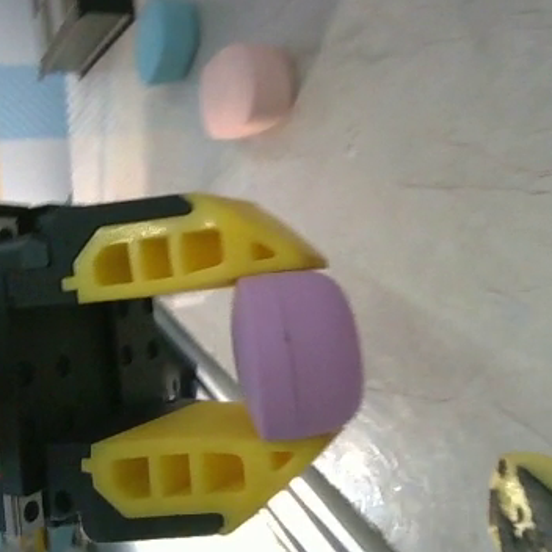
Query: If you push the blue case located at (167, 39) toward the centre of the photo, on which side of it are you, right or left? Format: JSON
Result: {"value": "left"}
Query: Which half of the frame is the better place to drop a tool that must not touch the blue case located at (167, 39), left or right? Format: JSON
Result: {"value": "right"}
